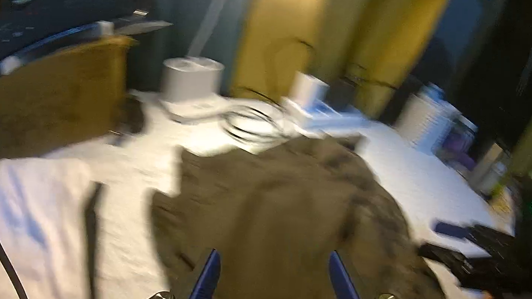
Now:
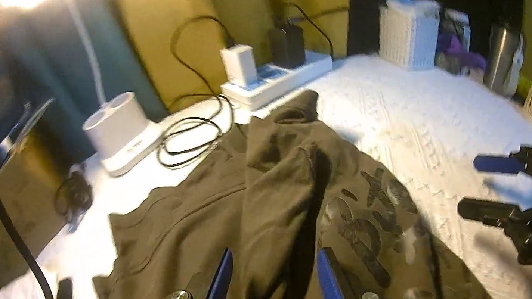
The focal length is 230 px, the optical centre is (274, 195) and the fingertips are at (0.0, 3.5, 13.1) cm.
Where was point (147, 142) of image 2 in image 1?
[214, 108]
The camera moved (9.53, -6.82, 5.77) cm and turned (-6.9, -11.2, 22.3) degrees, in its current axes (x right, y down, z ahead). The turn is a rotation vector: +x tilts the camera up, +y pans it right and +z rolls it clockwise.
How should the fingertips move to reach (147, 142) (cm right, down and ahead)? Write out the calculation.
Same point in image 1: (214, 108)
Lens distortion: too large to triangulate
Depth ≈ 27.7 cm
Right of the camera ≈ -17.6 cm
Down from the camera ≈ -7.3 cm
From the fingertips = (right, down, depth) - fingertips = (-17.6, -7.3, 27.7) - (0.0, 3.5, 13.1) = (-17.6, -10.8, 14.6) cm
Would the fingertips close on that exact spot? no
